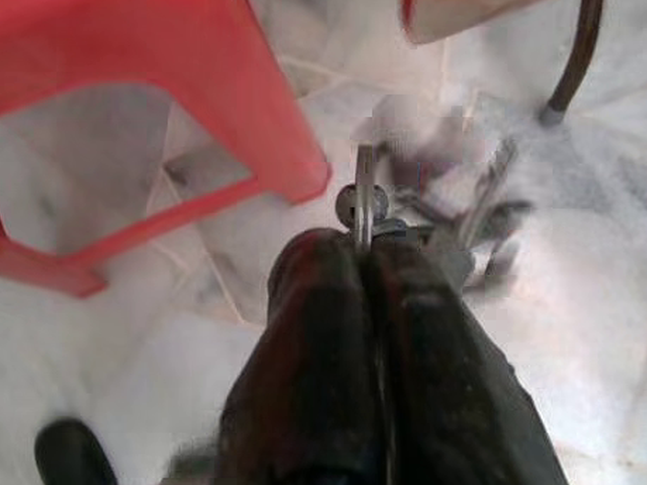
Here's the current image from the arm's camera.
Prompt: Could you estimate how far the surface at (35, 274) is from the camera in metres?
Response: 0.505 m

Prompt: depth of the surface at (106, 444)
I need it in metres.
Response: 0.649 m

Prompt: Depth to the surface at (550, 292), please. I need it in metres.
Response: 0.667 m

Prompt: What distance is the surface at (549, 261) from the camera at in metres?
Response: 0.669 m

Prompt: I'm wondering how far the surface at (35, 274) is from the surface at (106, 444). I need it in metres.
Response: 0.247 m

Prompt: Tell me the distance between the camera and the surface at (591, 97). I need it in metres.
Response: 0.685 m

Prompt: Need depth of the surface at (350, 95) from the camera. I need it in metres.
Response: 0.687 m

